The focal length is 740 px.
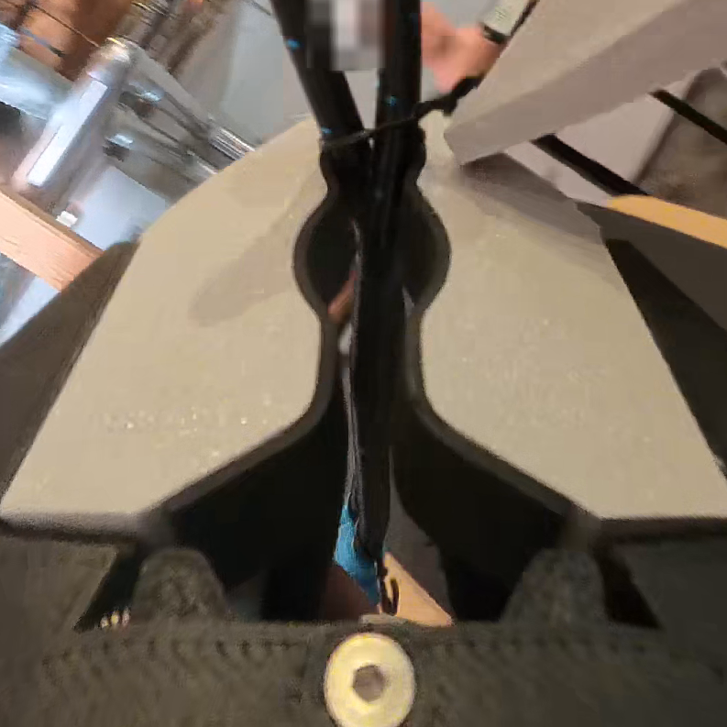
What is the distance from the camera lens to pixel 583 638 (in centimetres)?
5.8

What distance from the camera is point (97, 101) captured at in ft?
9.443

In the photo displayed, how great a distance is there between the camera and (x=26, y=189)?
2.912 metres

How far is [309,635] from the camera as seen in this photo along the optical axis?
58 mm

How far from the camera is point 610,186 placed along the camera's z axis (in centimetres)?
195.8

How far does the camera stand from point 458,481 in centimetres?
7.3

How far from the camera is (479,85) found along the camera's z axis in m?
0.096

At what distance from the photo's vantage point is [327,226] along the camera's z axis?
0.317 feet
